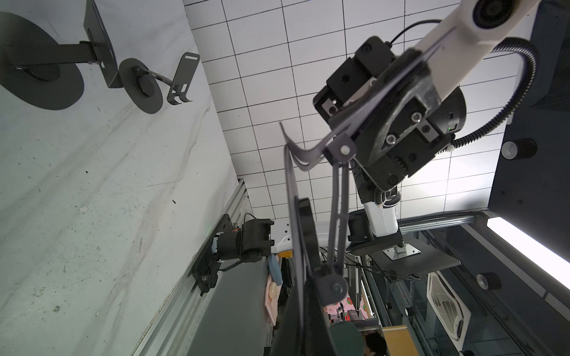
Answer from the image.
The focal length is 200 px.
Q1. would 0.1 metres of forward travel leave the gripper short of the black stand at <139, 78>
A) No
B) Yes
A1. B

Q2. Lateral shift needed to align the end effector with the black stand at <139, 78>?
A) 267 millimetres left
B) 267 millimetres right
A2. A

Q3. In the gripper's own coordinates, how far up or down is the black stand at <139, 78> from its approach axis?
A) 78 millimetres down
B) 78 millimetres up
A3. B

